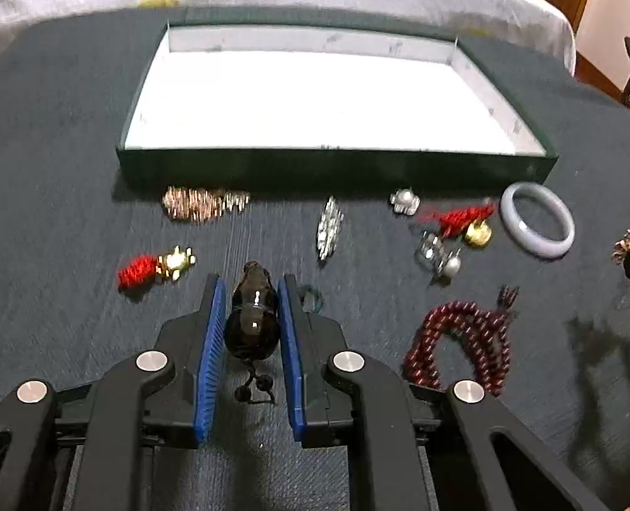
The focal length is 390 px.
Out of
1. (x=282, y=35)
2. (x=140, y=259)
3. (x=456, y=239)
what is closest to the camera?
(x=140, y=259)

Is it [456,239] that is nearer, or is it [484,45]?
[456,239]

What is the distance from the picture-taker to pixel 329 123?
0.974 ft

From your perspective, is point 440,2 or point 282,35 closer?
point 282,35

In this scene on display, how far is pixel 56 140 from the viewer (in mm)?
246

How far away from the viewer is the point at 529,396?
0.607 ft

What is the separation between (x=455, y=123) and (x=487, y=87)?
7.1 cm

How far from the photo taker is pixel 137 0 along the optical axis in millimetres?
483

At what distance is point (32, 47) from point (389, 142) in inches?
18.58

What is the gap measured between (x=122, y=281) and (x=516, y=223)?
25.1 centimetres

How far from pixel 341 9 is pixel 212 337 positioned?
61.4 cm

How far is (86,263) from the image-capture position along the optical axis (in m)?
0.19

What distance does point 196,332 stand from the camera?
9.3 cm

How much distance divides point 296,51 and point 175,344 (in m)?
0.36

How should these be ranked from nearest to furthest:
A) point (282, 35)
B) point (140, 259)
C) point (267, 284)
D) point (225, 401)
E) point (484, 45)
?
point (267, 284) → point (225, 401) → point (140, 259) → point (282, 35) → point (484, 45)

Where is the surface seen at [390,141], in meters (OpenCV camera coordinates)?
(0.061, -0.087, 0.294)

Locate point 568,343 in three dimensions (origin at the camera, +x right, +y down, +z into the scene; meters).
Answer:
(0.162, 0.062, 0.207)

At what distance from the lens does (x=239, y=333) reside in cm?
11.3

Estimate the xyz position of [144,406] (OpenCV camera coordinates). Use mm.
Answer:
(-32, 31, 68)

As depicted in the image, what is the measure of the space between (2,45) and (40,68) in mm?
364

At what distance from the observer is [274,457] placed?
6.11 inches

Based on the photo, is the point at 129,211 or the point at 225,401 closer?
the point at 225,401

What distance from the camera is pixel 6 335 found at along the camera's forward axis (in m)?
0.16
